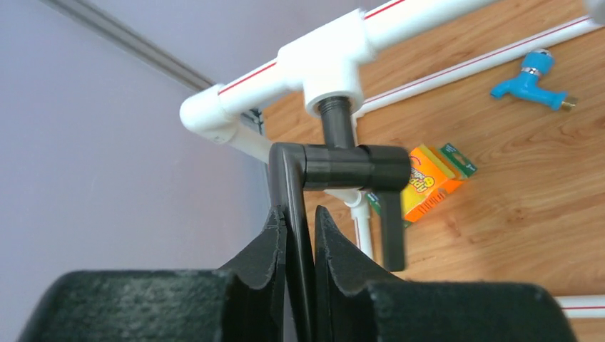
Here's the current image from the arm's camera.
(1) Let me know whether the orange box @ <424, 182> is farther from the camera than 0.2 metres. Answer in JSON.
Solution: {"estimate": true}
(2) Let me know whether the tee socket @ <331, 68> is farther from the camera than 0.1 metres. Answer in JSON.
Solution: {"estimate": true}
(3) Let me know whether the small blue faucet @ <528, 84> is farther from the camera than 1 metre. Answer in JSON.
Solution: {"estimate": false}
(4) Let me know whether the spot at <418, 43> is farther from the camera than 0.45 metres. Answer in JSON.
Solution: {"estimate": true}
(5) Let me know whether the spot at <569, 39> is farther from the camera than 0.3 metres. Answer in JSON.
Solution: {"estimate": true}
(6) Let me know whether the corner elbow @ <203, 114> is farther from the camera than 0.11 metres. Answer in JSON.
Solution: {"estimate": true}
